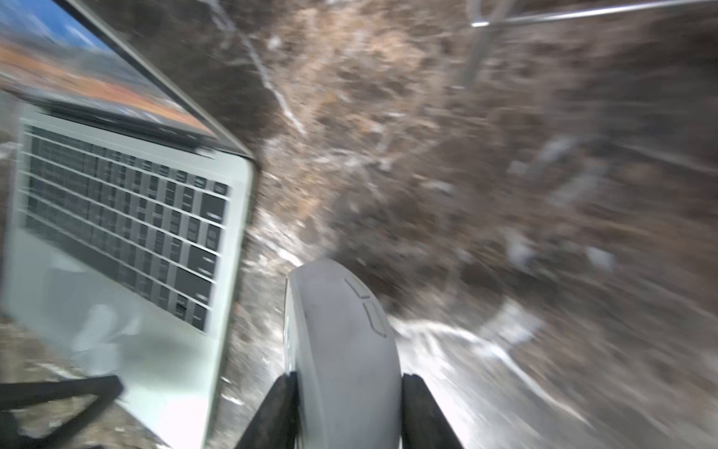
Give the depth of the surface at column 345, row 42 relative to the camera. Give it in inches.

6.4 inches.

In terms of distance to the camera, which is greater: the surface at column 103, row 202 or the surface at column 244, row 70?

The surface at column 103, row 202 is the more distant one.

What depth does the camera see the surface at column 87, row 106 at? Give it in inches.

It's 7.8 inches away.

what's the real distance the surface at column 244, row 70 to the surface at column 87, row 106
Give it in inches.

Best guess: 5.0 inches.

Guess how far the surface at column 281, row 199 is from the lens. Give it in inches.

The camera is 7.0 inches from the surface at column 281, row 199.

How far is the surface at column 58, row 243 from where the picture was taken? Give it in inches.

9.7 inches.

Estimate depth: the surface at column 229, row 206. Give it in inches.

It's roughly 7.1 inches from the lens.

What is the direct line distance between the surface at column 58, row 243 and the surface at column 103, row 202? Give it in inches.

About 3.2 inches apart.

